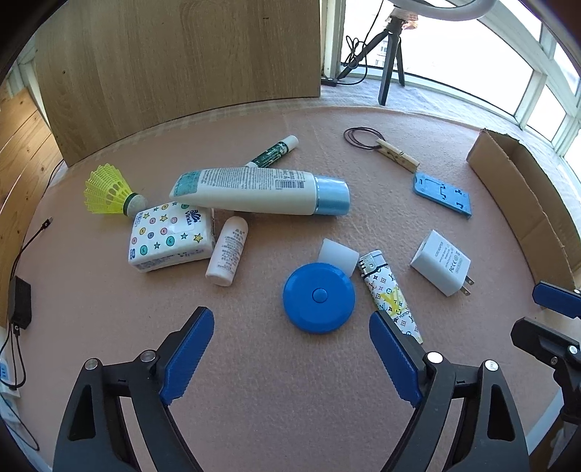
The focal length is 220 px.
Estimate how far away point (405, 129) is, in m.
0.27
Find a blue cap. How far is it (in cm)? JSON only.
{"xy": [317, 294], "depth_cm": 14.6}
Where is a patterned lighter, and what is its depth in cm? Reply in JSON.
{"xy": [376, 272], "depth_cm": 15.6}
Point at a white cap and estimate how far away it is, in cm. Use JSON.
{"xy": [333, 253], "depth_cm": 16.3}
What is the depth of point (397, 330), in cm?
8.7
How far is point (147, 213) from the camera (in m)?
0.17
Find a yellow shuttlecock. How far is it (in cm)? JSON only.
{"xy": [108, 192], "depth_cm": 16.7}
